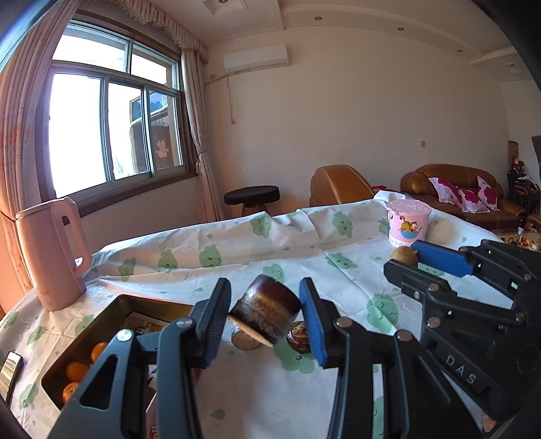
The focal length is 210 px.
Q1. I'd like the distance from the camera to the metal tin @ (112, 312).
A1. 0.21m

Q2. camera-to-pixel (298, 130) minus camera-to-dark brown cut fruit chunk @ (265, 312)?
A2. 2.12m

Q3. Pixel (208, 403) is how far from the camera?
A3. 0.14m

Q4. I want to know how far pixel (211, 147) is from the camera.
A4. 2.38m

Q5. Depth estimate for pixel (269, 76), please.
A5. 2.02m

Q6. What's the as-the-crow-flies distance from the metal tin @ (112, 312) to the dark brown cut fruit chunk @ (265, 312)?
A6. 0.25m

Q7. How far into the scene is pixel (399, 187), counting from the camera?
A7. 2.23m

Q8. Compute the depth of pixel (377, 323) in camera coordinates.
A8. 0.20m

